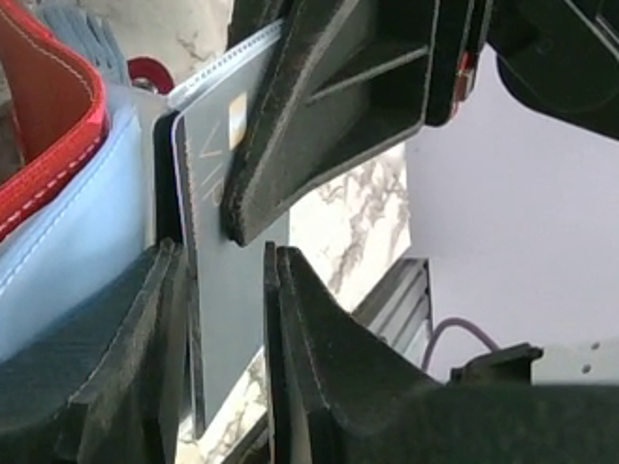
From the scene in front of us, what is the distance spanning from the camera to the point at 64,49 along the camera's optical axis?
14.0 cm

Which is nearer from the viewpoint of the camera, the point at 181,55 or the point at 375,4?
the point at 375,4

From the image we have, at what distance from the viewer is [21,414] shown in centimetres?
6.8

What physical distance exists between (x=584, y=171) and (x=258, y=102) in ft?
2.181

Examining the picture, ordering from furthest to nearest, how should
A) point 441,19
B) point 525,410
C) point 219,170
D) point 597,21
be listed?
point 597,21 → point 441,19 → point 219,170 → point 525,410

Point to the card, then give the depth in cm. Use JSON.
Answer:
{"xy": [211, 151], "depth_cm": 14.9}

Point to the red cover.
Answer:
(27, 179)

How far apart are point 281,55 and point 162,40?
153 millimetres

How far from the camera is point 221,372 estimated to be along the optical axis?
176mm

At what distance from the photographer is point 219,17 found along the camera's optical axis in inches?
13.78

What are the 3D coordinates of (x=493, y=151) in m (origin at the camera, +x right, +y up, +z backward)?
(0.191, 0.085, -0.778)

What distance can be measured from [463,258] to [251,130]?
683 mm

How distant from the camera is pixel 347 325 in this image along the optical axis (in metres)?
0.101

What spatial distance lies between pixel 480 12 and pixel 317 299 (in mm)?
126

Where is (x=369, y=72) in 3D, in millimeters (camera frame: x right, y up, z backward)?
(15, 40, -182)

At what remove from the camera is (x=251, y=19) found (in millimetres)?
168

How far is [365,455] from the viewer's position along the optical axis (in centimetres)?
4.6

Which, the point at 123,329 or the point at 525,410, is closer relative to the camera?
the point at 525,410

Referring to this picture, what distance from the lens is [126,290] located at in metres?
0.114
